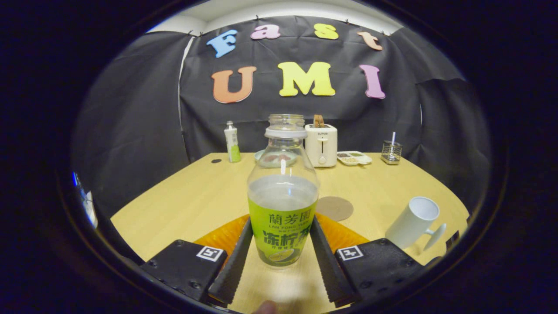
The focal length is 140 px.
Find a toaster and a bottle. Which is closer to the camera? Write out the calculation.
Toaster: pixel (320, 142), depth ≈ 48.6 cm
Bottle: pixel (284, 184), depth ≈ 9.9 cm
Comparison: 9.9 < 48.6
Closer to the camera: bottle
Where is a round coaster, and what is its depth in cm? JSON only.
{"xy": [334, 206], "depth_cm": 28.7}
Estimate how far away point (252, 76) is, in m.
0.701
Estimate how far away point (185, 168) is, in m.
0.562
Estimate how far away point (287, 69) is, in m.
0.681
